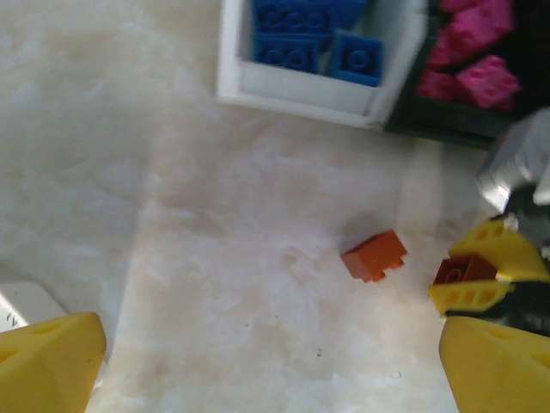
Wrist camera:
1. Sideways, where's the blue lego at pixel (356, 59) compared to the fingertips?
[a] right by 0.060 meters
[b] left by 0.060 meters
a
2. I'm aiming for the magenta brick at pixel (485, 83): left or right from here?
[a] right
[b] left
a
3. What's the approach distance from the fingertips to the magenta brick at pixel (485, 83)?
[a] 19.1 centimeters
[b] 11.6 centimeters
a
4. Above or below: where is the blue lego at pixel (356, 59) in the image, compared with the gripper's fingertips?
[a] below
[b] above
b
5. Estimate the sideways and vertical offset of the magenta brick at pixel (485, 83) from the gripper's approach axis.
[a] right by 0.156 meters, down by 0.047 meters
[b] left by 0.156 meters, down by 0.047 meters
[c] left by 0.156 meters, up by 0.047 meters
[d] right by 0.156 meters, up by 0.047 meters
d
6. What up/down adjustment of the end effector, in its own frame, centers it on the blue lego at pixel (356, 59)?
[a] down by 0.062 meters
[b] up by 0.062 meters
b
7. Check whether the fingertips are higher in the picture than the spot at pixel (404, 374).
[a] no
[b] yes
b
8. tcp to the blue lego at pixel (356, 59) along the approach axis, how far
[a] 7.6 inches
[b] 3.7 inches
a
